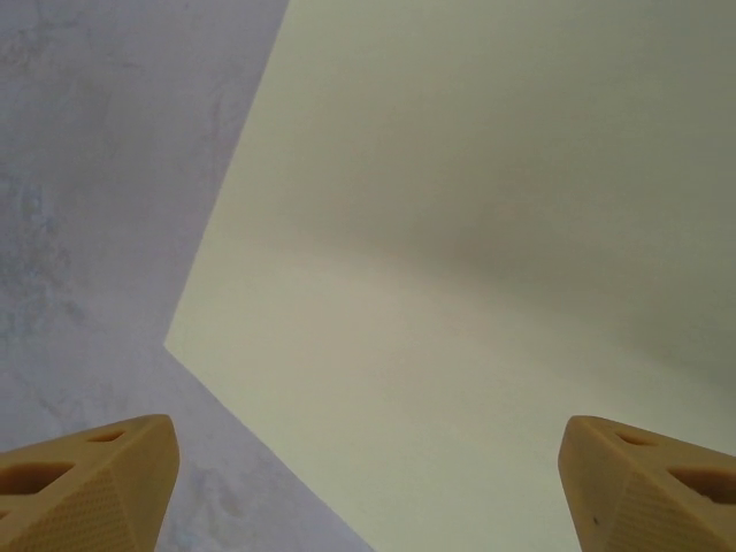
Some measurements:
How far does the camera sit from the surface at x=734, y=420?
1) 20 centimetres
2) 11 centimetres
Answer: 2)
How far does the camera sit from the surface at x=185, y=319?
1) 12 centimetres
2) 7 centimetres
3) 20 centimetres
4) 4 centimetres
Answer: 3)
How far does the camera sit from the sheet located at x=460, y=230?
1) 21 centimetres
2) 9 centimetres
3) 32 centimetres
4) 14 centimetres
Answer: 4)
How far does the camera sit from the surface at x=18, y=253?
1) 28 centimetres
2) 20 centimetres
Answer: 1)
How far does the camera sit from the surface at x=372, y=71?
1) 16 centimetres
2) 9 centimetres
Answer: 1)
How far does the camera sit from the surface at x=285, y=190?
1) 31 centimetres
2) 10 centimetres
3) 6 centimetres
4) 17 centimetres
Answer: 4)
